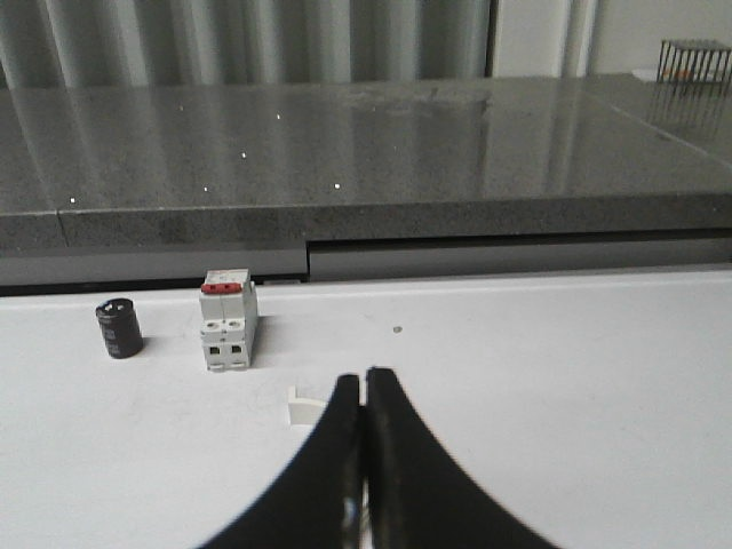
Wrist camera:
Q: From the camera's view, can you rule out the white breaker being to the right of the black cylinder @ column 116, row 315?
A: no
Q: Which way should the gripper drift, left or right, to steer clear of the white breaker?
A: right
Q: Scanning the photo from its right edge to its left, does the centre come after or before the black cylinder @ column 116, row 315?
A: before
